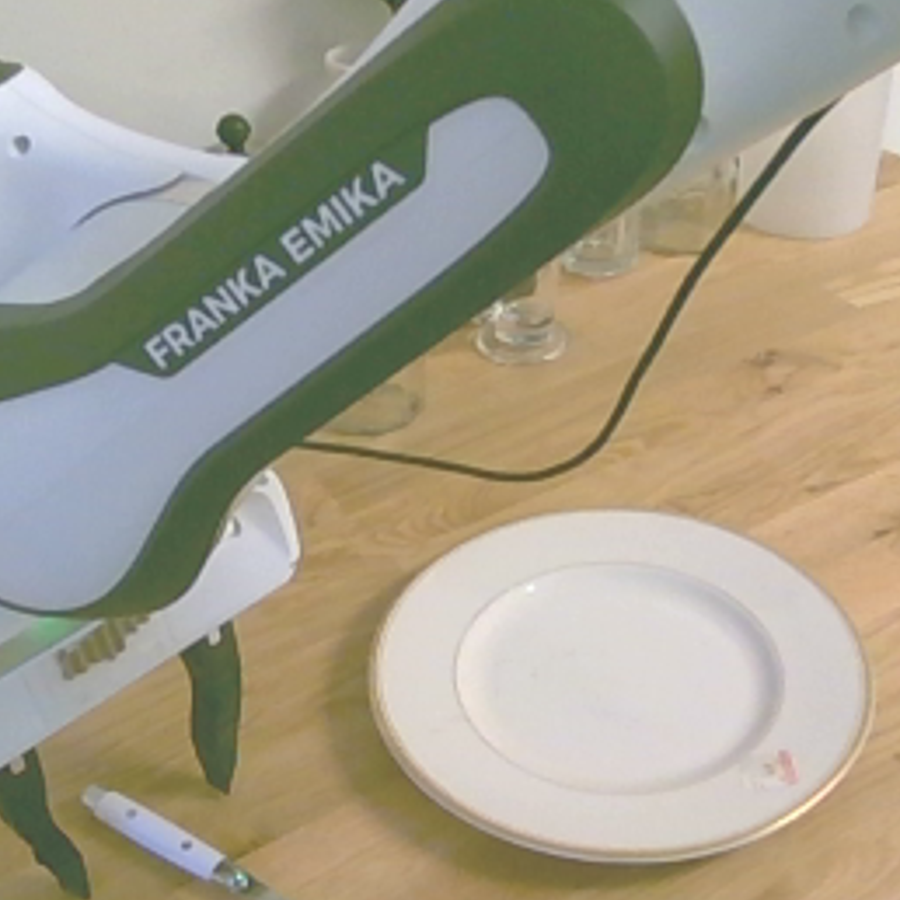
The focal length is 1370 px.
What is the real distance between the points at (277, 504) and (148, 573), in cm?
22.4
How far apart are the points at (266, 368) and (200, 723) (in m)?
0.350
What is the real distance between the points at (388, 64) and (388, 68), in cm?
0.1
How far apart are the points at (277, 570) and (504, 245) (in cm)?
33.3
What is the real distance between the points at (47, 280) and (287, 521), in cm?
23.5
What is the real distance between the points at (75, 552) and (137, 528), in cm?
1.8
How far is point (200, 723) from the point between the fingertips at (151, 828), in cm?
5.3
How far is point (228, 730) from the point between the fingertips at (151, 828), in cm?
5.8
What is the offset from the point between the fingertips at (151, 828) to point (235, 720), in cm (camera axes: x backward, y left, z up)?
-0.1, -3.9, 5.0
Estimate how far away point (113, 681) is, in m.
0.570
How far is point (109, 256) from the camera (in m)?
0.397
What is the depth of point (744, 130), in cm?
32.3
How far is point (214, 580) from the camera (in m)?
0.592
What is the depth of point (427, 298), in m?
0.322
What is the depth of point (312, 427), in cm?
34.7
